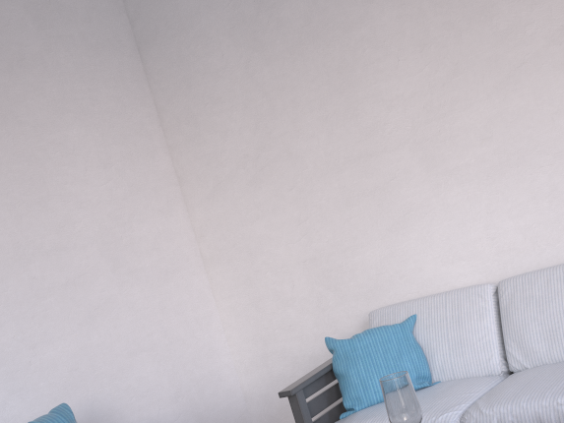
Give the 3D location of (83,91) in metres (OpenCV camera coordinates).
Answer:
(-1.01, -0.61, 4.54)

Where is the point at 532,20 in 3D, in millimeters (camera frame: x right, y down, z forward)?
(1032, -787, 3575)

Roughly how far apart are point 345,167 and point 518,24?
3.50 feet

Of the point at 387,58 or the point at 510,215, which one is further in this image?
the point at 387,58

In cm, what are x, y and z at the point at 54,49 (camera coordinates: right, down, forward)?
(-114, -81, 447)

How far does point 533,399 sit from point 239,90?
2299 mm

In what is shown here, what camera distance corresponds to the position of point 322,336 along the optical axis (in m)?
4.45

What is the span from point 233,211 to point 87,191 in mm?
774

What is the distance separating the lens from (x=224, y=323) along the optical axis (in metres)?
4.84

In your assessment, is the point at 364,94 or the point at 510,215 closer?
the point at 510,215

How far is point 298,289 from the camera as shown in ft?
14.8

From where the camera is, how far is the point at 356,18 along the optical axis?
4068 mm

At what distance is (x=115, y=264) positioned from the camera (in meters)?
4.39

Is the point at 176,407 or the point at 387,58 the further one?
the point at 176,407

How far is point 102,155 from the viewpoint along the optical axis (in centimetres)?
452

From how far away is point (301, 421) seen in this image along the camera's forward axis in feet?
11.7

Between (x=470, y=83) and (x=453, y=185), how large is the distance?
0.46 metres

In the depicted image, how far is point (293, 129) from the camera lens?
4.37 metres

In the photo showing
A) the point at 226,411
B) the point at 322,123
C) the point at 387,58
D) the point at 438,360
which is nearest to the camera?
the point at 438,360

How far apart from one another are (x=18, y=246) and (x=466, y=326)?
6.65 feet

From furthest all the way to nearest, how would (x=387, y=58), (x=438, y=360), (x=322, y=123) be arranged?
1. (x=322, y=123)
2. (x=387, y=58)
3. (x=438, y=360)

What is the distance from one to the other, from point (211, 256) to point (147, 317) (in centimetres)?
55

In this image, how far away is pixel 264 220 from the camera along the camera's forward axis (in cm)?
456
